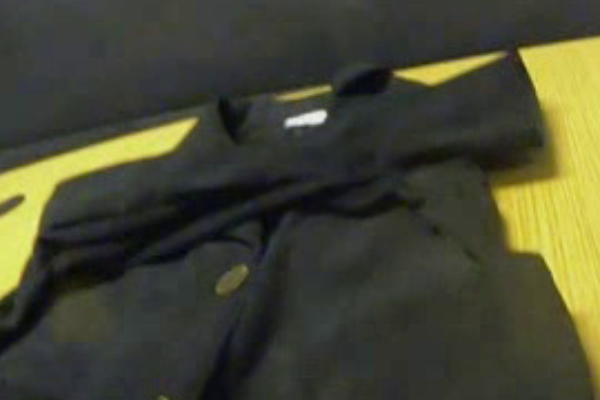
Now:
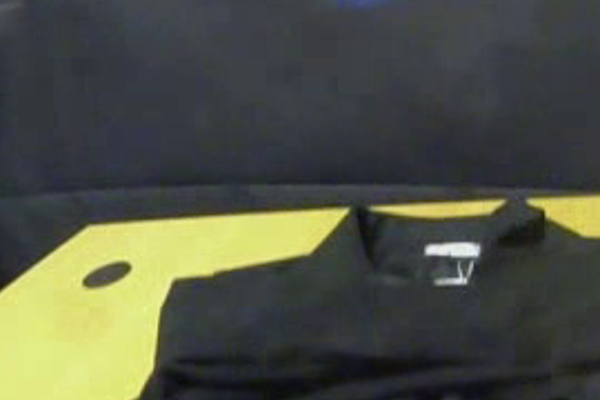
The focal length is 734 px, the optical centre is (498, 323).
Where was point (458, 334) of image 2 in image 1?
[294, 156]
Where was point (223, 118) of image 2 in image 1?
[101, 61]
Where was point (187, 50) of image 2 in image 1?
[61, 3]
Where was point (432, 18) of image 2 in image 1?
out of view
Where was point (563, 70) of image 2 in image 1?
out of view
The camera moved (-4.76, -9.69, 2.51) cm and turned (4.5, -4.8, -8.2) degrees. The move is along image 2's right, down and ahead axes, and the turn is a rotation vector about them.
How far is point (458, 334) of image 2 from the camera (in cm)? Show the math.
In image 1: (294, 156)
Lens distortion: too large to triangulate
Estimated depth ≈ 39.7 cm
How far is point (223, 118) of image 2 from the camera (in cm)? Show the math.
In image 1: (101, 61)
Lens distortion: too large to triangulate
Estimated depth ≈ 85.2 cm
